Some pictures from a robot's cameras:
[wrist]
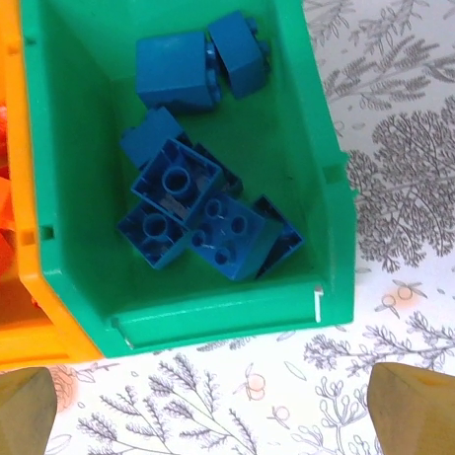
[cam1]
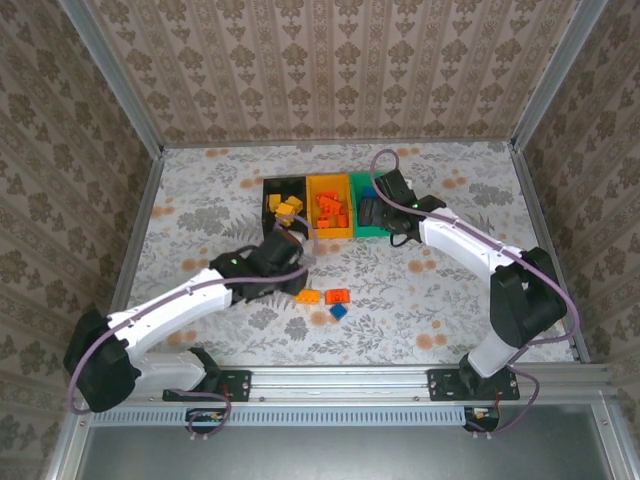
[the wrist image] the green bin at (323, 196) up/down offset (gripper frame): 3 cm up
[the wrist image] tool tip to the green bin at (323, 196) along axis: 6 cm
